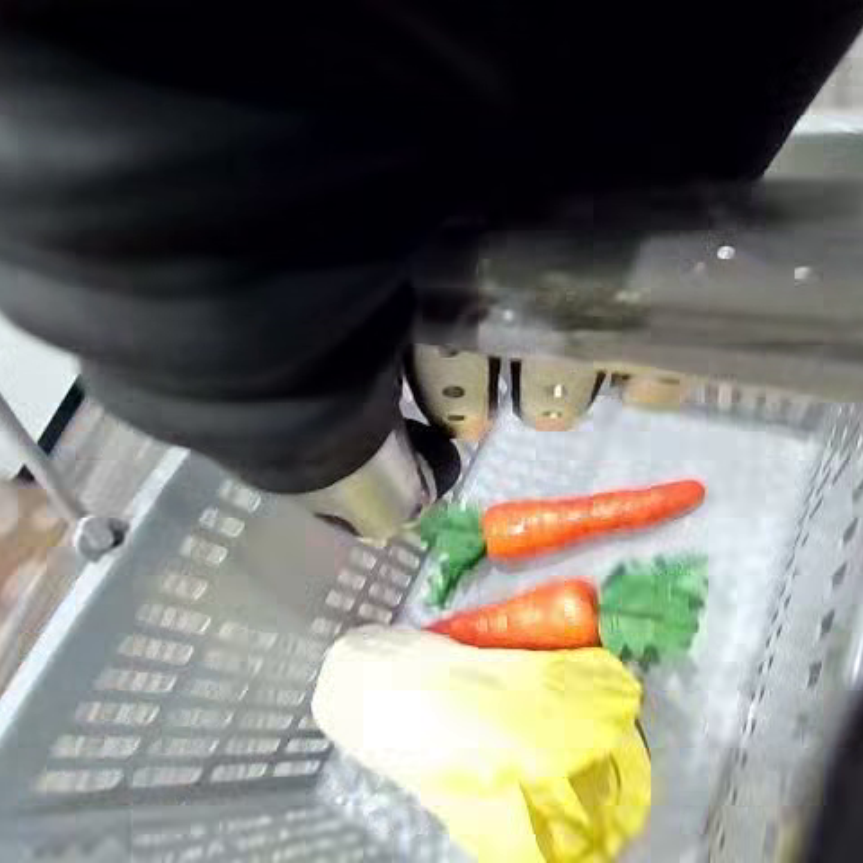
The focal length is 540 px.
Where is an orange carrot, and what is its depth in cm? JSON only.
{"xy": [552, 615], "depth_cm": 31.3}
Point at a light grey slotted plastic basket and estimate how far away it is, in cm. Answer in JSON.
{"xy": [151, 736], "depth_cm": 25.6}
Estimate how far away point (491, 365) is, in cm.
9.9
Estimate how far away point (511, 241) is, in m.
0.07
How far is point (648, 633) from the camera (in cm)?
31.3
